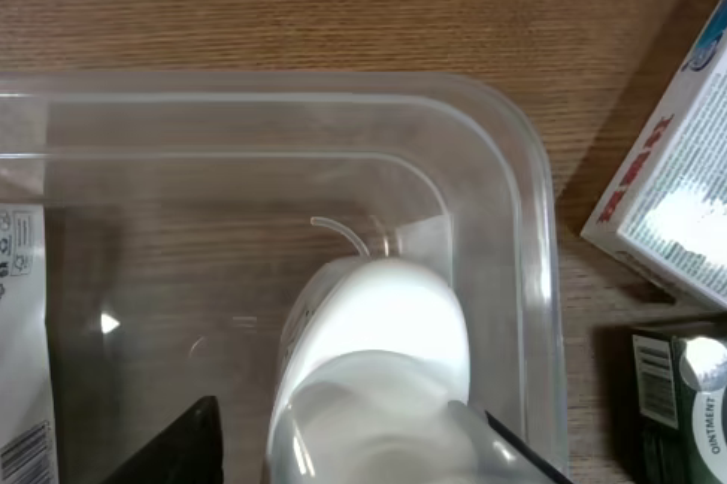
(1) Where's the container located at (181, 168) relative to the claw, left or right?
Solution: Left
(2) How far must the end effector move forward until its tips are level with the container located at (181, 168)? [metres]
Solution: Approximately 0.100 metres
